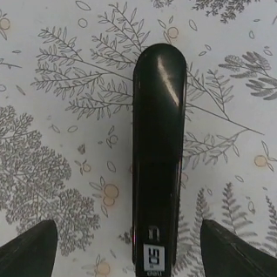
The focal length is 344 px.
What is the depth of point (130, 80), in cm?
23.8
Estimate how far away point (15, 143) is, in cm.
25.0
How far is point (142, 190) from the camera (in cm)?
20.3
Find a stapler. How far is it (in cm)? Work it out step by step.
Pixel: (158, 144)
Opposite edges: (133, 160), (181, 162)
Apparent span = sqrt((181 - 133)^2 + (162 - 160)^2) = 48 px
Actual span: about 2.8 cm
Depth = focal length * actual span / apparent span = 344 * 2.8 / 48 = 20.1 cm
